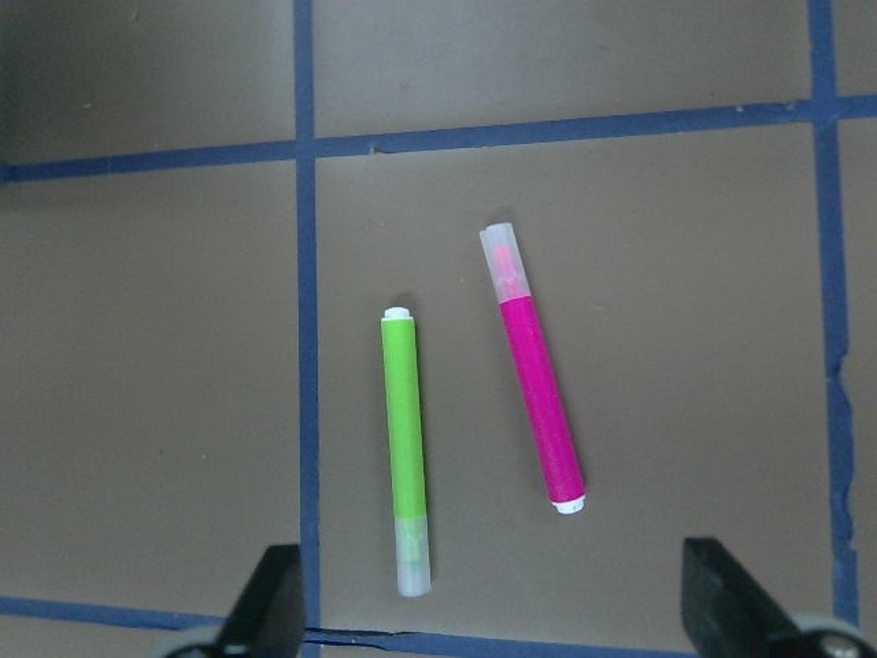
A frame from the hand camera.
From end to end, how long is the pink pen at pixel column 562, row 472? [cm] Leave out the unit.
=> 13.3
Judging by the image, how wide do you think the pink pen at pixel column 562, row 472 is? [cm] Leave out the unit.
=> 1.5
